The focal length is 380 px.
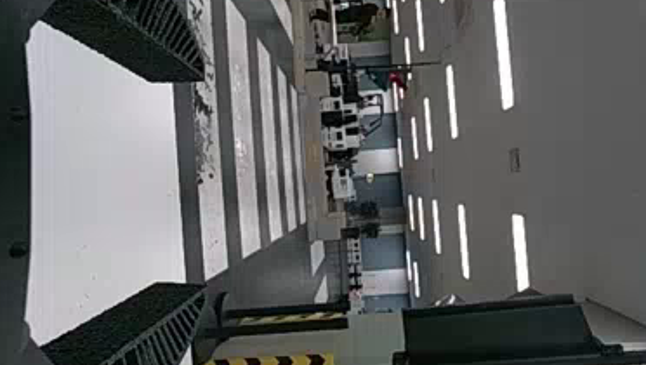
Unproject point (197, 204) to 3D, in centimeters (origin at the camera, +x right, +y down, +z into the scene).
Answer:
(-78.8, 13.7, 242.2)

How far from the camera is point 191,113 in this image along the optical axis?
2.439m

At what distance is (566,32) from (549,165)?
110.8 centimetres

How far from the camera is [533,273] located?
3673 mm

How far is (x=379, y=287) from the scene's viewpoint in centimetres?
1225.7

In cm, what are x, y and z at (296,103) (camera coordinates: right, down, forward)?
(-44.3, -132.4, 635.7)

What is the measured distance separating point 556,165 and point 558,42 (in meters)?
1.010

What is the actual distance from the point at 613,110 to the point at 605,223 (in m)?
0.778

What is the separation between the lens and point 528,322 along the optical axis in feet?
4.781

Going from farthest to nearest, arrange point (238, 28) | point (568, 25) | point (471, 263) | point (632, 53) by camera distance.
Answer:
point (471, 263) → point (238, 28) → point (568, 25) → point (632, 53)

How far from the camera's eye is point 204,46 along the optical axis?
2686 mm

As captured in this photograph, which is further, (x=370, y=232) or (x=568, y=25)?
(x=370, y=232)

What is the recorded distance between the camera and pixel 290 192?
5354 millimetres

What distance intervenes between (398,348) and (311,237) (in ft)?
14.771

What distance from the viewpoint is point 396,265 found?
12193 millimetres

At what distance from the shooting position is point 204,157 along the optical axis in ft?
8.427

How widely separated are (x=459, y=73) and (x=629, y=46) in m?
3.847

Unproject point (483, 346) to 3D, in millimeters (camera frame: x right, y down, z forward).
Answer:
(634, 649, 1447)

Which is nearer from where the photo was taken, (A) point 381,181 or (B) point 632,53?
(B) point 632,53

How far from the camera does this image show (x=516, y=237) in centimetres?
398.1

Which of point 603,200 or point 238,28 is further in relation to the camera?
point 238,28

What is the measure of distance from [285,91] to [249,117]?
199.7 cm

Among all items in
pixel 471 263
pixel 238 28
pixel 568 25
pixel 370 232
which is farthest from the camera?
pixel 370 232
